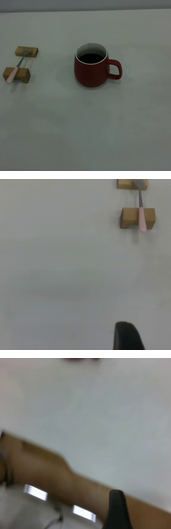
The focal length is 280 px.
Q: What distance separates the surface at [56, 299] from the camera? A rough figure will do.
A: Its depth is about 50 centimetres.
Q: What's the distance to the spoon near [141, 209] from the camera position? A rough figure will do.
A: 55 centimetres from the camera.
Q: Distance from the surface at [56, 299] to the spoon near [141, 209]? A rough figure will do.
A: Best guess: 23 centimetres.
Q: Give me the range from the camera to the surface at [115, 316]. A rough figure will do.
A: 49 centimetres.
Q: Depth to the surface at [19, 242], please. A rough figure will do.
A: Its depth is about 56 centimetres.
